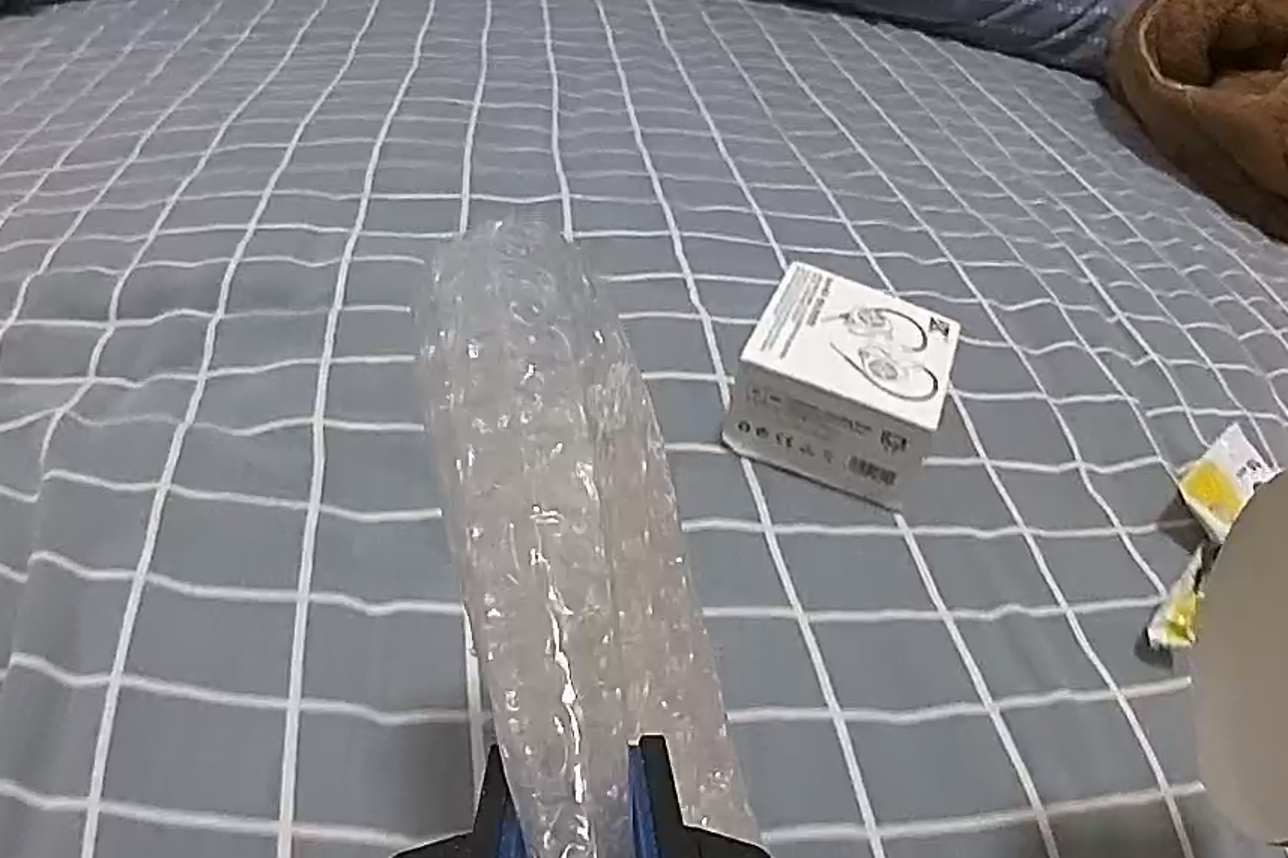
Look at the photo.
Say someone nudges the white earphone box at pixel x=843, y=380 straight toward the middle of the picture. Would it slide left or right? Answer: left
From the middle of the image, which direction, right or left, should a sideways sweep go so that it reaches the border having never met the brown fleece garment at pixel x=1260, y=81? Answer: left
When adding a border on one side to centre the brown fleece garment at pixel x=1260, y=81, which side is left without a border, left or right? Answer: left
